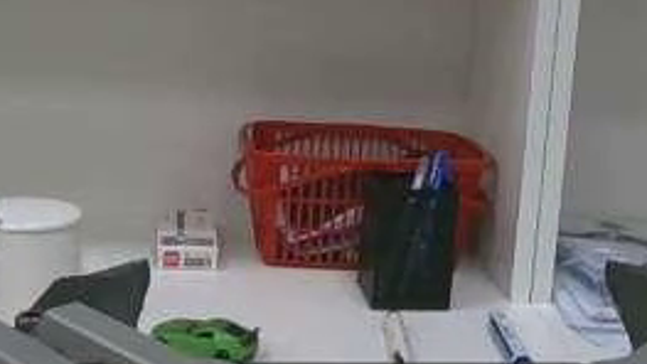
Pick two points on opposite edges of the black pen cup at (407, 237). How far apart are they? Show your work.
Actual size ≈ 11.4 cm
Opposite edges: (403, 308), (412, 180)
Size in the image = √((412 - 403)² + (308 - 180)²) = 128 px
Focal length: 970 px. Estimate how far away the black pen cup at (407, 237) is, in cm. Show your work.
Distance from the camera = focal length × actual size / size in the image = 970 × 11.4 / 128 = 86.4 cm
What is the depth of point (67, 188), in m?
1.071
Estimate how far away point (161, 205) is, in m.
1.084
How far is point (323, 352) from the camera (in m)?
0.747
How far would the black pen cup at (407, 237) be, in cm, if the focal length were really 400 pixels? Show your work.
Distance from the camera = focal length × actual size / size in the image = 400 × 11.4 / 128 = 35.6 cm
